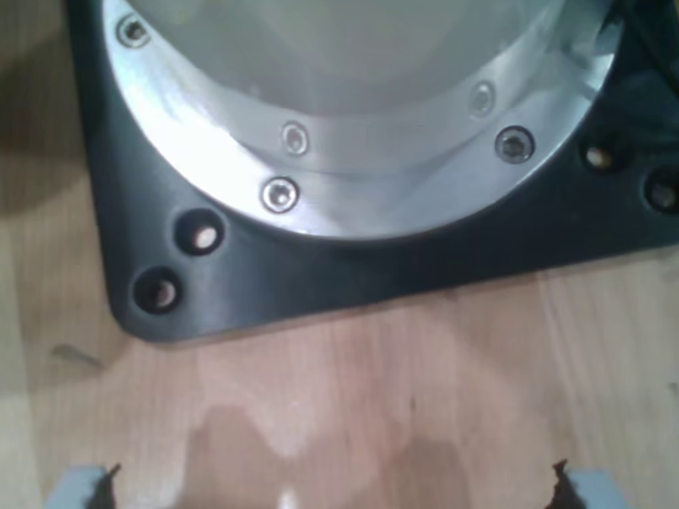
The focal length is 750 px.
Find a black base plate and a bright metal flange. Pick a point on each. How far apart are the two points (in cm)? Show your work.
Black base plate: pixel (361, 272), depth ≈ 17.6 cm
Bright metal flange: pixel (361, 174), depth ≈ 16.7 cm
Difference in the image plane ≈ 2.2 cm
Depth difference = 17.6 - 16.7 = 0.9 cm
Straight-line distance = √(difference in the image plane² + depth difference²) = √(2.2² + 0.9²) = 2.4 cm
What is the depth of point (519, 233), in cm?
17.3
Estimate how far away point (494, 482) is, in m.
0.172
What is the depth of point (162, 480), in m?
0.178
